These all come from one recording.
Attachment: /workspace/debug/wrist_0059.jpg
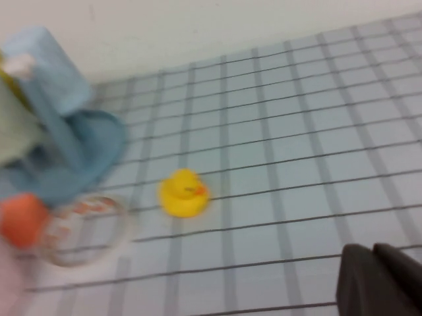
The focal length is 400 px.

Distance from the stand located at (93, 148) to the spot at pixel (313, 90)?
roughly 28.9 centimeters
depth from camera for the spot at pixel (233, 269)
roughly 33.8 centimeters
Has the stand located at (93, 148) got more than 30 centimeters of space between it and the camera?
yep
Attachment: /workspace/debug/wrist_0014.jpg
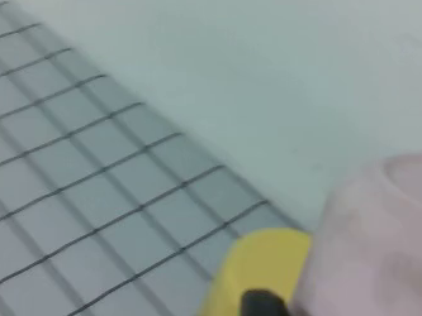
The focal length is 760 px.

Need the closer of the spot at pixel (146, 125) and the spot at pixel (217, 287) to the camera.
the spot at pixel (217, 287)
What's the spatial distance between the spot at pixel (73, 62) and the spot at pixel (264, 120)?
roughly 22.7 centimeters
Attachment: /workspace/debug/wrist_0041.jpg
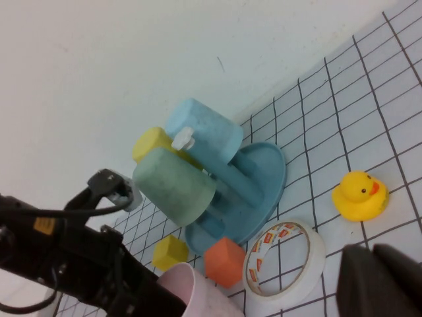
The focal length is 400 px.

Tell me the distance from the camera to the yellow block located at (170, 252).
roughly 55.7 centimeters
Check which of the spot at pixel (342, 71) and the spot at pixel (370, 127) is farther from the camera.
the spot at pixel (342, 71)
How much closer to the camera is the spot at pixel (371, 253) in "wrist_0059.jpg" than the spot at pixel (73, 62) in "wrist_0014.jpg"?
58.1 centimeters
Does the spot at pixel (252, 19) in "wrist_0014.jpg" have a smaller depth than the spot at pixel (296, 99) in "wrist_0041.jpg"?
yep
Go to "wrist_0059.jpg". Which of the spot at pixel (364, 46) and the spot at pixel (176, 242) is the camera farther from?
the spot at pixel (364, 46)
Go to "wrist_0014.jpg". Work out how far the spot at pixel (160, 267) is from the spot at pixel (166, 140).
roughly 12.9 centimeters
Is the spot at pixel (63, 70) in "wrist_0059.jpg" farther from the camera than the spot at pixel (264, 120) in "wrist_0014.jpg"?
nope
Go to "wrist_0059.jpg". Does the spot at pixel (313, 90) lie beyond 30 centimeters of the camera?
yep
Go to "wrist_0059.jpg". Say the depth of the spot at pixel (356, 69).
roughly 51.8 centimeters
